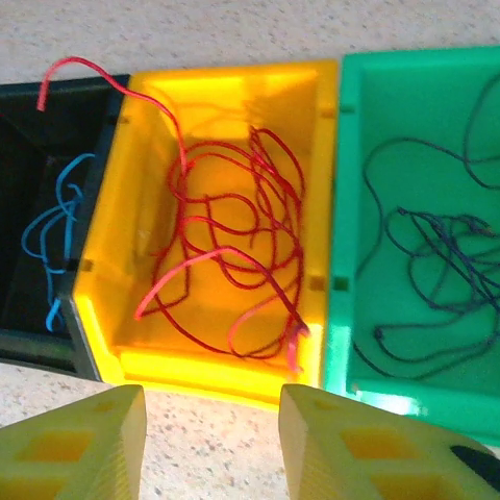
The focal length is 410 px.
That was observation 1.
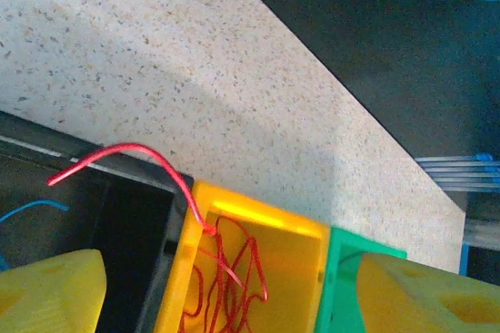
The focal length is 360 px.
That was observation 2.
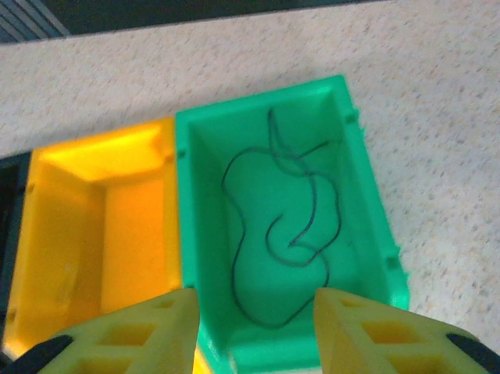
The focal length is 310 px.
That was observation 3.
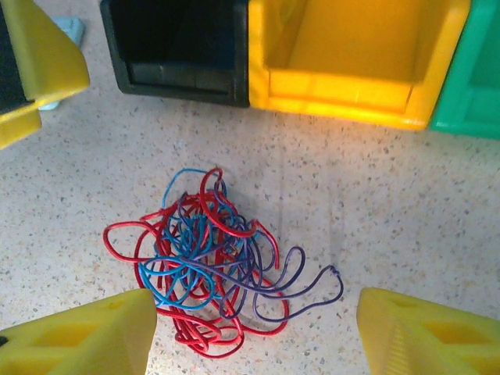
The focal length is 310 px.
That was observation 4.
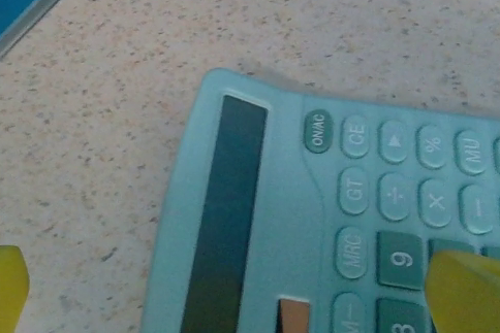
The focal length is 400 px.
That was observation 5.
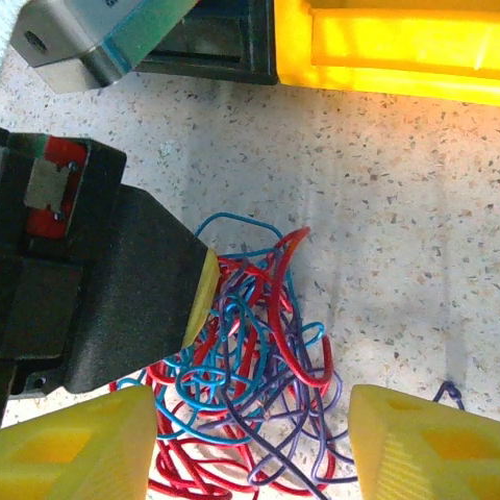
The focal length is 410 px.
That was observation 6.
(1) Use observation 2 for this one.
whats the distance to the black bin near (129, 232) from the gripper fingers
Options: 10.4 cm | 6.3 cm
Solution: 10.4 cm
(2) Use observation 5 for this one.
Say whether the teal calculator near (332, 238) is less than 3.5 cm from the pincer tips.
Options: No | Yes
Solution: No
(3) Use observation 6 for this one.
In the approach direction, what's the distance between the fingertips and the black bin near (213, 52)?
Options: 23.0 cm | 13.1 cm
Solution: 13.1 cm
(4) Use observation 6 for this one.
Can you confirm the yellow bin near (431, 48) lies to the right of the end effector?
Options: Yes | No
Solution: Yes
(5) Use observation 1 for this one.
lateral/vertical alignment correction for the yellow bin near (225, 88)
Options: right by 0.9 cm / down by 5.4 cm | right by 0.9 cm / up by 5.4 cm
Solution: right by 0.9 cm / up by 5.4 cm
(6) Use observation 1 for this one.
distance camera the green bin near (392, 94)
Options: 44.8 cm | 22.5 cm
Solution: 22.5 cm
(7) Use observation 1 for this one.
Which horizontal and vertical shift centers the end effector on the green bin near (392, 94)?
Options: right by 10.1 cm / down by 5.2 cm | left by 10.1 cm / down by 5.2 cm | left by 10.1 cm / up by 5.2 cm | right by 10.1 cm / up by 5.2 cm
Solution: right by 10.1 cm / up by 5.2 cm
